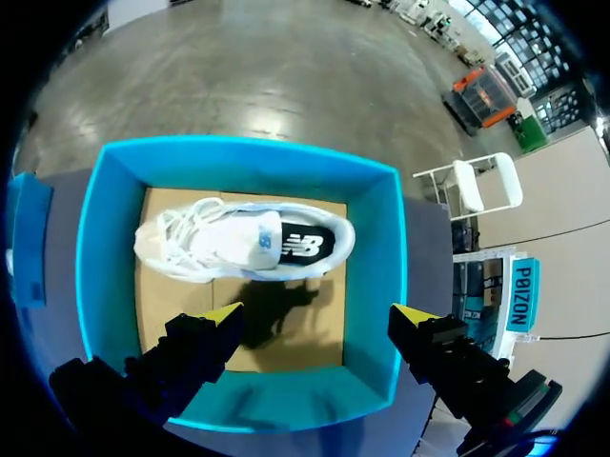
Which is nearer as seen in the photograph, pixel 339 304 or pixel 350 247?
pixel 350 247

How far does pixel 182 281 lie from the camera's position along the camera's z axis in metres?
0.24

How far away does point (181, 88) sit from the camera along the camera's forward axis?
1.00 metres

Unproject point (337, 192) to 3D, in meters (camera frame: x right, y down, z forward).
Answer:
(0.029, -0.062, 0.295)

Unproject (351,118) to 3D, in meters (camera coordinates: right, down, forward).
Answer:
(0.267, -0.941, 1.424)

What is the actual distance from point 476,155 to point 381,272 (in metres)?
3.31

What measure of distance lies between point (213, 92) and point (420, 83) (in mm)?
2830

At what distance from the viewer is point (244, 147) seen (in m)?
0.18

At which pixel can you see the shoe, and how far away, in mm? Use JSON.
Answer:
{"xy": [238, 243], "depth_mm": 199}

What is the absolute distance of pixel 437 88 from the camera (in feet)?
7.47

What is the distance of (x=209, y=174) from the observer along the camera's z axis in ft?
0.74

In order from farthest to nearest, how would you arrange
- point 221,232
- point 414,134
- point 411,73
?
1. point 411,73
2. point 414,134
3. point 221,232

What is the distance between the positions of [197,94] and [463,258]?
7.370 feet

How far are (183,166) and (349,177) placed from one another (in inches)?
8.28

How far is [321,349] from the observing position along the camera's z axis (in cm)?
29.0

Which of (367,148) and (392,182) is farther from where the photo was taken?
(367,148)

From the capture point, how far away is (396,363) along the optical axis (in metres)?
0.18

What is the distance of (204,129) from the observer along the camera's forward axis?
3.390 ft
